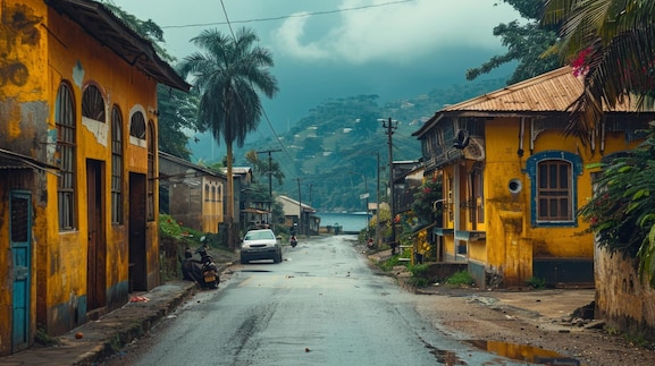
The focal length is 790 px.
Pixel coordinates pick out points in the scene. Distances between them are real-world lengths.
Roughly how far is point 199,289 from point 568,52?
14.8 m

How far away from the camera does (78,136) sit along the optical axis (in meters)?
13.9

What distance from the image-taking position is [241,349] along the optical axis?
11.3 metres

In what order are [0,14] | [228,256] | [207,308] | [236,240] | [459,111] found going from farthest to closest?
[236,240] → [228,256] → [459,111] → [207,308] → [0,14]

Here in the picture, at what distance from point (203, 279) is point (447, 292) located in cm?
734

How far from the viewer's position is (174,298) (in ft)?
61.8

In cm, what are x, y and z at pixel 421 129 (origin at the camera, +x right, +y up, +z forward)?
(353, 200, 2965)

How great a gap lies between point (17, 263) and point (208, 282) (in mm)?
13043

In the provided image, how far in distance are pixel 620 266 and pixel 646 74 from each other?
10.2 feet

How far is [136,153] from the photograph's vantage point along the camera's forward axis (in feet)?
63.1

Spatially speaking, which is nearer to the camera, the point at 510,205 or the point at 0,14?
the point at 0,14

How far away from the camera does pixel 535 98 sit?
75.1 feet

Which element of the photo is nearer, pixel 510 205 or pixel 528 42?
pixel 510 205

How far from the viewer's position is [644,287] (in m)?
11.7

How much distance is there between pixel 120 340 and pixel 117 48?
6450 millimetres

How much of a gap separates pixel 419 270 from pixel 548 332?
1132 cm

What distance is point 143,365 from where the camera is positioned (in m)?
10.4

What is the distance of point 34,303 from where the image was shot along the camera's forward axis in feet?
37.6

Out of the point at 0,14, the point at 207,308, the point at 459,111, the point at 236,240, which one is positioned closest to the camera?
the point at 0,14

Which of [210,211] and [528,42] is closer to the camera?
[528,42]

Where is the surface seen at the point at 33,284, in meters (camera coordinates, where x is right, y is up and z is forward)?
(-4.26, -1.48, 11.38)

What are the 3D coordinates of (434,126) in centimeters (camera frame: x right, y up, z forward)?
(364, 194, 2699)

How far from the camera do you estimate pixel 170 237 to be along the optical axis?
1009 inches
